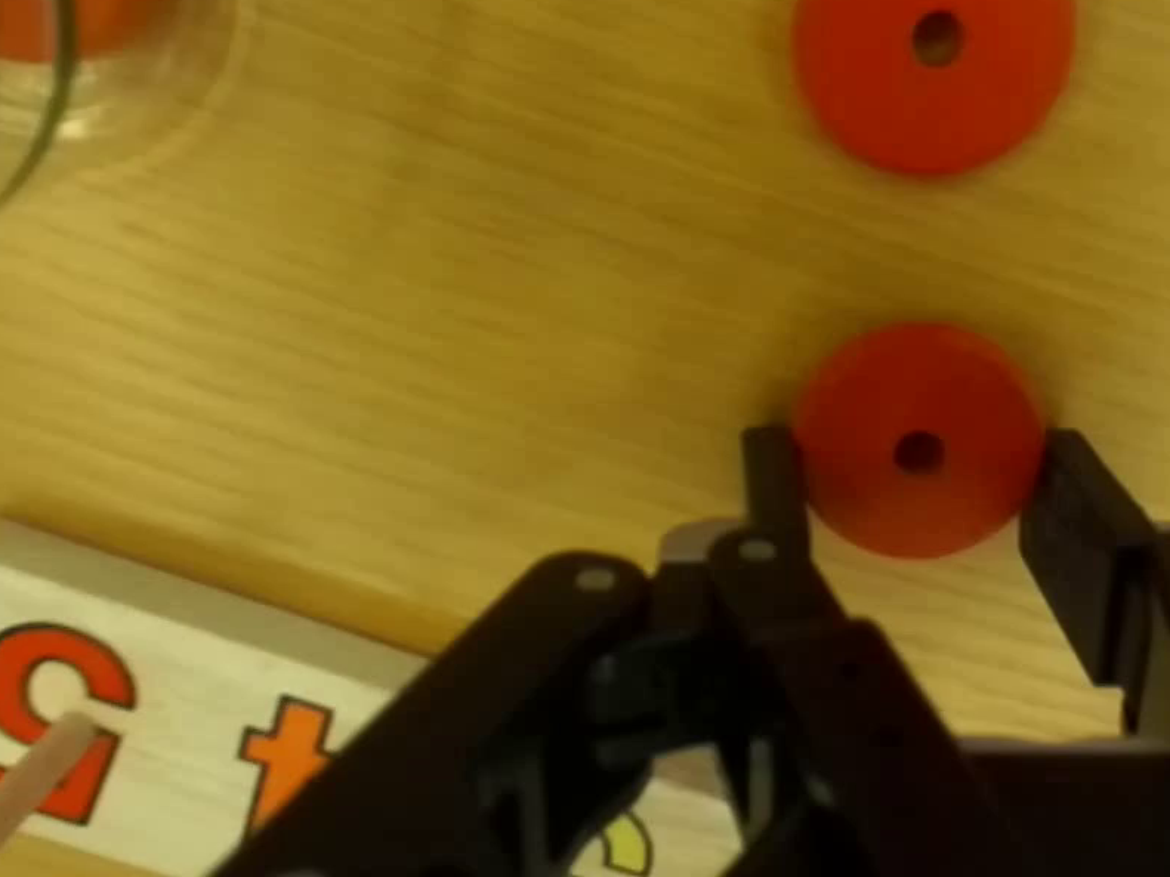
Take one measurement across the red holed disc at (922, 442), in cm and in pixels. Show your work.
Real size ≈ 3.7 cm
Endpoints: (895, 325), (948, 553)
Size in the image = √((948 - 895)² + (553 - 325)²) = 234 px
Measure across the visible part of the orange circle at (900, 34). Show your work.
Real size ≈ 3.6 cm
Endpoints: (795, 34), (1073, 34)
Size in the image = 1073 - 795 = 278 px
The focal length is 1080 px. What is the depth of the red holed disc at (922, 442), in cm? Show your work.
Distance from the camera = focal length × real size / size in the image = 1080 × 3.7 / 234 = 17.1 cm
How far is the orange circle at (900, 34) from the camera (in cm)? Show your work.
Distance from the camera = focal length × real size / size in the image = 1080 × 3.6 / 278 = 14.0 cm
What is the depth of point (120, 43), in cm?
14.6
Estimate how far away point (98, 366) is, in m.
0.174
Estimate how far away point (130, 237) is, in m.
0.166
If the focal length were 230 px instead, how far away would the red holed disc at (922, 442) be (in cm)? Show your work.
Distance from the camera = focal length × real size / size in the image = 230 × 3.7 / 234 = 3.6 cm
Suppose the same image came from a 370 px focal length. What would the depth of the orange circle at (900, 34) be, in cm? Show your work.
Distance from the camera = focal length × real size / size in the image = 370 × 3.6 / 278 = 4.8 cm
